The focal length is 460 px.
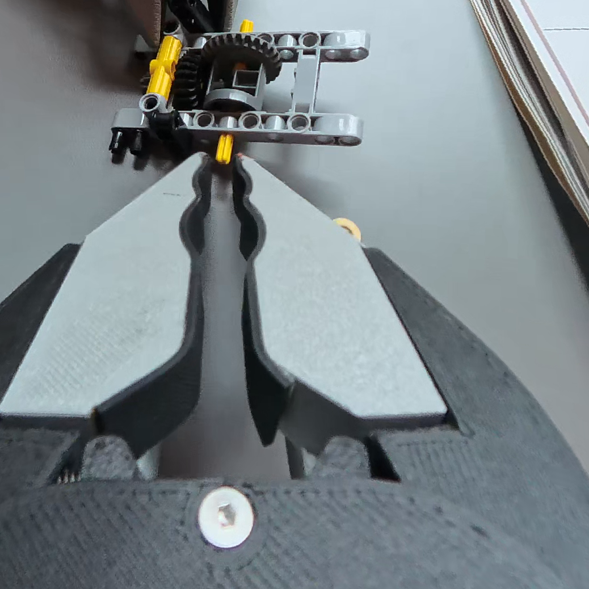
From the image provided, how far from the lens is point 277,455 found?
15.3 centimetres

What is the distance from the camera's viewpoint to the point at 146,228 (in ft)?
0.315

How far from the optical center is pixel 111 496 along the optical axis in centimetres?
5.4

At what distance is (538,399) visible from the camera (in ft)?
0.560

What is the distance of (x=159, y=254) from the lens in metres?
0.090

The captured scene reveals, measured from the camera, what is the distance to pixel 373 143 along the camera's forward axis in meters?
0.171

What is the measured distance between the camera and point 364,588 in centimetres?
5.3

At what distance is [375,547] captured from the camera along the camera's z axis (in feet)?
0.184

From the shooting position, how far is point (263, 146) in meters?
0.163
